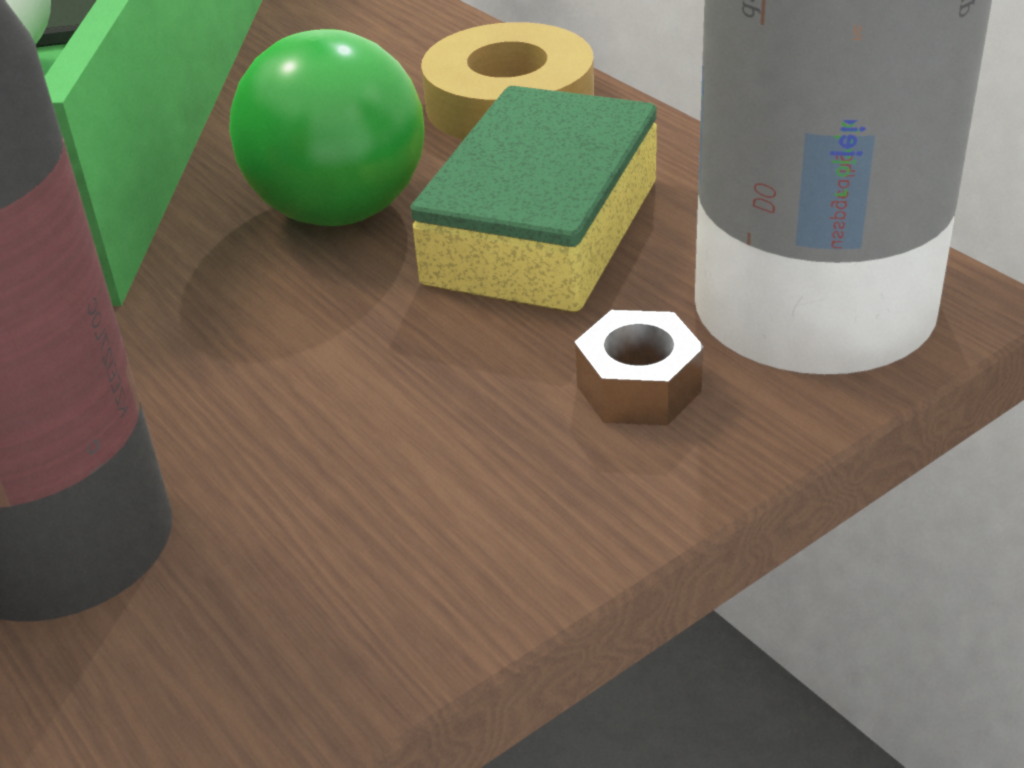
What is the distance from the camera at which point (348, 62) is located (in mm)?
449

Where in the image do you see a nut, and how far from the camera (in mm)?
(639, 385), 388 mm

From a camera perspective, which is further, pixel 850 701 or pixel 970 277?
pixel 850 701

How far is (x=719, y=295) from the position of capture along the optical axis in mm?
416

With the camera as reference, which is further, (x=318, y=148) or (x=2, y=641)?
(x=318, y=148)

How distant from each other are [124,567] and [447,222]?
0.150 metres

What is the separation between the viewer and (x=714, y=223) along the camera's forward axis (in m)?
0.404

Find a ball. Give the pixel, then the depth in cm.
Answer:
[327, 127], 44.4 cm

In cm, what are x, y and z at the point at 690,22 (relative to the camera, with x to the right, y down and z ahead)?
(13.7, -27.8, 106.0)

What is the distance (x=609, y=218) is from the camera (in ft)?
1.477

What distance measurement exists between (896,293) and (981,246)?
56.8 cm

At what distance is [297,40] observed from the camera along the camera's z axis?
45.7 cm

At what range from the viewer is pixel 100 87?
1.450 ft

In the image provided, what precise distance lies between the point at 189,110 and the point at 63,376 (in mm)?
244

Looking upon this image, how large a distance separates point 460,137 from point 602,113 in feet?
0.249

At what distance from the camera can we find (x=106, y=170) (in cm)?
44.6

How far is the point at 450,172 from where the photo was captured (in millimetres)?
452

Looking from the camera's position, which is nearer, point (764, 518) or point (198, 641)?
point (198, 641)

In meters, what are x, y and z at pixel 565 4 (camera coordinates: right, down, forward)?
(0.046, -0.325, 1.179)
